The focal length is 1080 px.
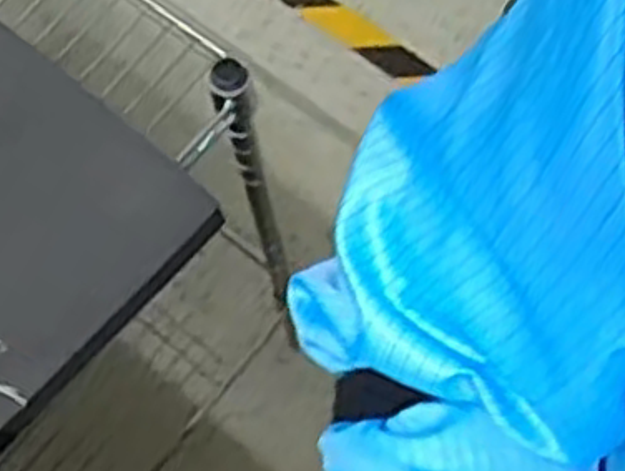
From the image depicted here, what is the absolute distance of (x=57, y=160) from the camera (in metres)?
0.576

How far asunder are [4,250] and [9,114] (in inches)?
2.94

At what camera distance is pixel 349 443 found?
38.4cm

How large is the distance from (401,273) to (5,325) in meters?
0.266

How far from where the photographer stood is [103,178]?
1.880 feet

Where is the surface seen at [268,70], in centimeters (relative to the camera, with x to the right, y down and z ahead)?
(-5.1, -19.2, 124.8)

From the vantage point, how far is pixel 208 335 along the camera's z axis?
114.4 centimetres

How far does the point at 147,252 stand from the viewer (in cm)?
57.1

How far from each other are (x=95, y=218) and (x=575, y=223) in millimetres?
340

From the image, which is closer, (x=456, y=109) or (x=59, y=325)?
(x=456, y=109)

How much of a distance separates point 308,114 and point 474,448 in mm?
891

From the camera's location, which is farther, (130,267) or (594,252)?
(130,267)

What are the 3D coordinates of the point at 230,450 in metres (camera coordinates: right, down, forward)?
(-0.083, 0.216, 1.110)

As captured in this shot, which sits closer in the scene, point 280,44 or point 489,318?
point 489,318

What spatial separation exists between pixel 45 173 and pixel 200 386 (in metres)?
0.581

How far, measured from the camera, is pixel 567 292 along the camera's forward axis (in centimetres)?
29.8

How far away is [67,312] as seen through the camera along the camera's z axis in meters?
0.563

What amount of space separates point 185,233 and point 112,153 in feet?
0.191

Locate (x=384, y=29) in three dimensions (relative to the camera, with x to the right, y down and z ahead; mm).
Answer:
(86, -245, 1270)

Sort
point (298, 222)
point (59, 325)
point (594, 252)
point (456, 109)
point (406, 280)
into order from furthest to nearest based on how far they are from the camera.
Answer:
point (298, 222) > point (59, 325) > point (406, 280) > point (456, 109) > point (594, 252)

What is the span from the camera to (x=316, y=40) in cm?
125.0

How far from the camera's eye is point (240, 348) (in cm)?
112.7

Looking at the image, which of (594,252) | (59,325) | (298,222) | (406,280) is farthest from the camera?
(298,222)
